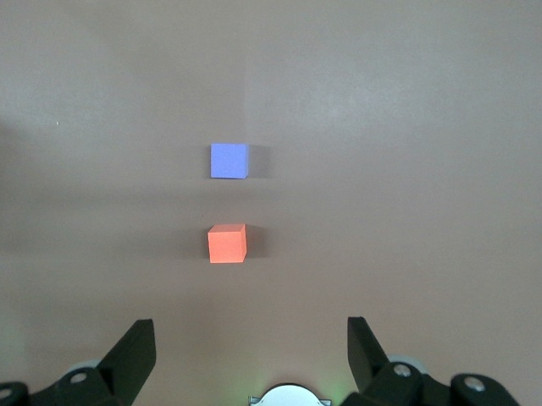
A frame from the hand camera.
How far away does the spot at (x=222, y=232) sit from the point where this was shot? Say it as you would aloud.

sixty-one centimetres

Estimate depth: the spot at (x=470, y=348). Say it as you would aloud.

sixty-nine centimetres

What is the depth value of the spot at (x=166, y=64)? Say it as you would aloud.

sixty-one centimetres

